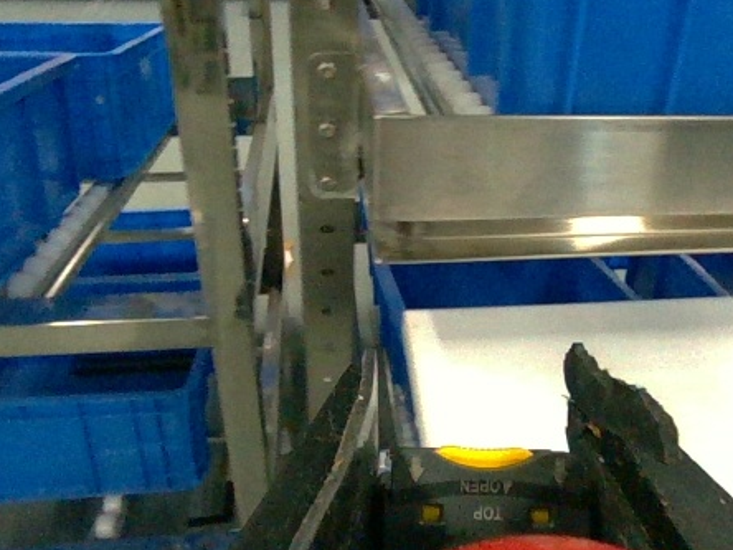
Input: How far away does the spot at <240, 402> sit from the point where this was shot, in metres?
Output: approx. 0.694 metres
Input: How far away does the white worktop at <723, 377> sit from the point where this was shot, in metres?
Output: approx. 0.464 metres
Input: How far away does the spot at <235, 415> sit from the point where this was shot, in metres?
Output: approx. 0.706 metres
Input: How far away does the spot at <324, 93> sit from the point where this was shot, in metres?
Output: approx. 0.508 metres
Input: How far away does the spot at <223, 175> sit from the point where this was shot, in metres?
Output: approx. 0.530 metres
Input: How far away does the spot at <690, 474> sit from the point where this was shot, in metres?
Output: approx. 0.072 metres
